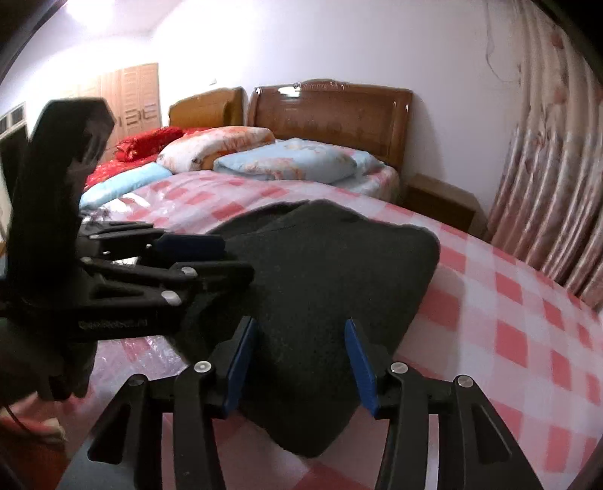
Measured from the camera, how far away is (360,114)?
1382 mm

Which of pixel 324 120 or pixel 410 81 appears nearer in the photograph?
pixel 410 81

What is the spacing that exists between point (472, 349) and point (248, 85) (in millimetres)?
2610

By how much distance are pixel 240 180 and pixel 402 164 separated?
4.531 feet

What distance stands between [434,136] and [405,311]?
161.2 centimetres

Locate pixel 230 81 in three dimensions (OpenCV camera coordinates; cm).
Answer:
(-77.3, -200.1, 190.5)

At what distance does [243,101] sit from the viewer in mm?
1960

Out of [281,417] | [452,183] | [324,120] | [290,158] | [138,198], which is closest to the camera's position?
[281,417]

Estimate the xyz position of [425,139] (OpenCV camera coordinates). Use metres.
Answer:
(0.861, -0.849, 1.273)

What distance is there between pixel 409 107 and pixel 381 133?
0.950 feet

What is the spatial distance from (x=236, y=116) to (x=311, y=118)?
97.1 cm

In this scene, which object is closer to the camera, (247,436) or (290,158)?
(247,436)

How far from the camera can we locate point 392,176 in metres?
1.290

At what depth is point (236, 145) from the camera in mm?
1176

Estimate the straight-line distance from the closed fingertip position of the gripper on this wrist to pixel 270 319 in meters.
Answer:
0.022

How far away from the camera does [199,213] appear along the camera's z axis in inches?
14.91

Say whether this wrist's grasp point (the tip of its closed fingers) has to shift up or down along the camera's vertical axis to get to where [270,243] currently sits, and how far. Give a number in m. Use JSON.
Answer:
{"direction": "up", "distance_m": 0.054}

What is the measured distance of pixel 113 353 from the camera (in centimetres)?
16.1

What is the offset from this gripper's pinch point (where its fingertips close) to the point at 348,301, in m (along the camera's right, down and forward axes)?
(0.030, -0.010, 0.022)

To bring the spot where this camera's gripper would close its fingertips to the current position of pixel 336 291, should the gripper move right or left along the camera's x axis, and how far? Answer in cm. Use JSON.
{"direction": "right", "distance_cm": 2.3}

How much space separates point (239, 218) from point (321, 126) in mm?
1673

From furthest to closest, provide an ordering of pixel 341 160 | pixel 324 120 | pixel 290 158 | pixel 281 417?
1. pixel 324 120
2. pixel 341 160
3. pixel 290 158
4. pixel 281 417

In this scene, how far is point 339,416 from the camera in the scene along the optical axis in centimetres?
9.9

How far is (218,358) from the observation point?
8.1 centimetres

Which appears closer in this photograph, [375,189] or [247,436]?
[247,436]

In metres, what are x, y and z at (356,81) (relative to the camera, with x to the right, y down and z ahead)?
(0.417, -1.350, 1.304)

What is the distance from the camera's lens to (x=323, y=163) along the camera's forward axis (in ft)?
3.245
